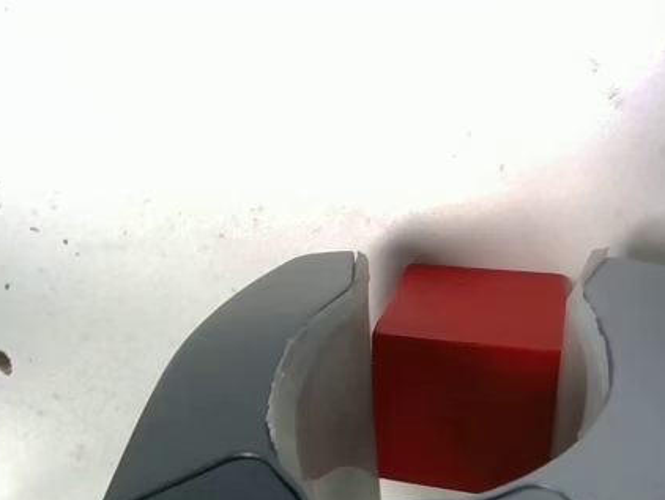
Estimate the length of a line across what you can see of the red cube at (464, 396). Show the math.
True size ~ 5.3 cm
Edges: (458, 489), (473, 269)
Apparent size = sqrt((473 - 458)**2 + (489 - 269)**2) = 221 px
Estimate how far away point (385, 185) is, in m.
0.154
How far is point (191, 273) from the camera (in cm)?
18.2
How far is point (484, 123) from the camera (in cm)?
14.1
